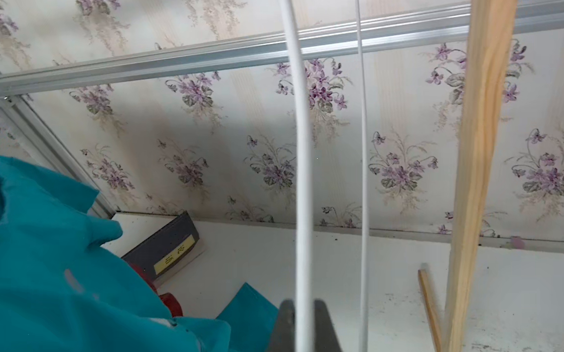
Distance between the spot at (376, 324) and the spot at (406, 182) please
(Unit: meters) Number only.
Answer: 0.22
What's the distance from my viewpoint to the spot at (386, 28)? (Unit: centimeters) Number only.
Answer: 39
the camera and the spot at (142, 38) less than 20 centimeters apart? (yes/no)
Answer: No
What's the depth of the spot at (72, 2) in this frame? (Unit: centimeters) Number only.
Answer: 52
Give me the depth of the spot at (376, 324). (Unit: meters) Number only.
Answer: 0.55
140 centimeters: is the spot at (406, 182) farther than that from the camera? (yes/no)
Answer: No
